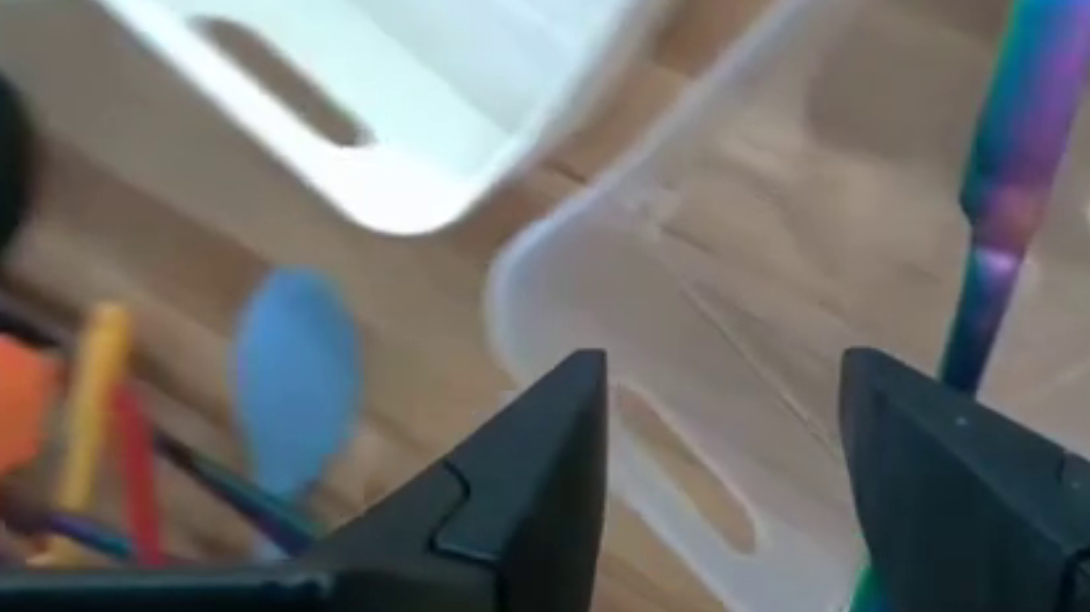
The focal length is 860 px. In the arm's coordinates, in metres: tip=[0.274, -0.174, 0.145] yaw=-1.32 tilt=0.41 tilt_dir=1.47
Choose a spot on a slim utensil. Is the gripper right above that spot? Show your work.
Slim utensil: at (9, 375)
Where the gripper would land: (887, 189)
Gap right in the picture ≈ -0.335 m
Gap up in the picture ≈ -0.093 m
Picture right, in the arm's axes = (cos(yaw), sin(yaw)) = (cos(-1.32), sin(-1.32)) = (0.248, -0.969)
Picture up, in the arm's axes = (-sin(yaw), cos(yaw)) = (0.969, 0.248)
Move = gap right × picture right + gap up × picture up = -0.335 × (0.248, -0.969) + (-0.093) × (0.969, 0.248) = (-0.173, 0.302) m
New position = tip + move = (0.274, -0.174) + (-0.173, 0.302) = (0.101, 0.128) m
Length of the move = √((-0.173)² + 0.302²) = 0.348 m
Lined up (within 0.02 m)? 0.348 ≥ 0.02, so no
